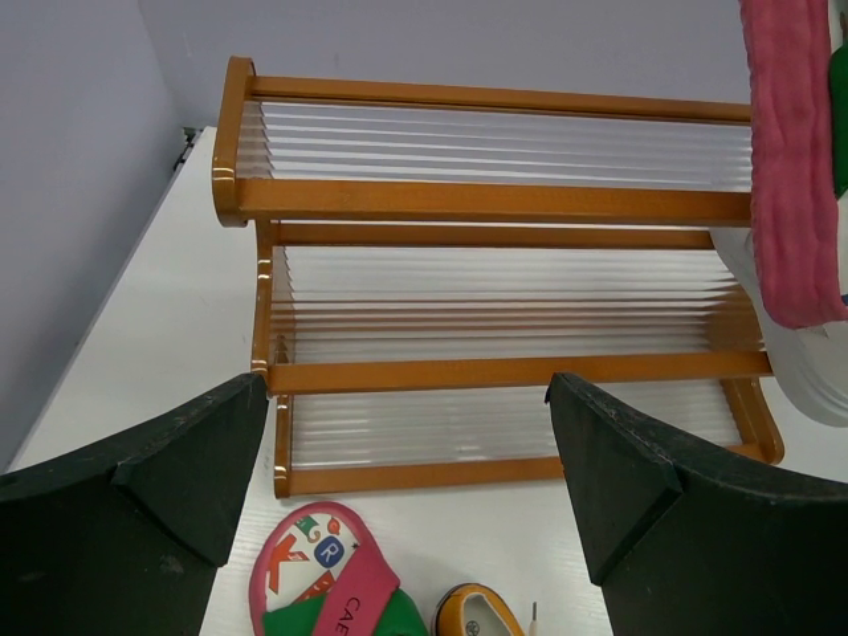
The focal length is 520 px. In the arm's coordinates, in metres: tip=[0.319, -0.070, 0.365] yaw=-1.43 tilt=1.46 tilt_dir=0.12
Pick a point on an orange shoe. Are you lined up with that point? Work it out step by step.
Orange shoe: at (472, 610)
Spot straight below the gripper: (367, 552)
Offset right in the image ≈ 0.081 m
Offset up in the image ≈ -0.039 m
Image right, in the arm's axes = (cos(yaw), sin(yaw)) = (cos(-1.43), sin(-1.43)) = (0.140, -0.990)
Image up, in the arm's axes = (-sin(yaw), cos(yaw)) = (0.990, 0.140)
Move = offset right * image right + offset up * image up = 0.081 * (0.140, -0.990) + (-0.039) * (0.990, 0.140) = (-0.027, -0.086) m
Goal = tip + move = (0.319, -0.070) + (-0.027, -0.086) = (0.292, -0.156) m
Length of the move = sqrt((-0.027)^2 + (-0.086)^2) = 0.090 m
Lined up (within 0.02 m)? 0.090 >= 0.02, so no
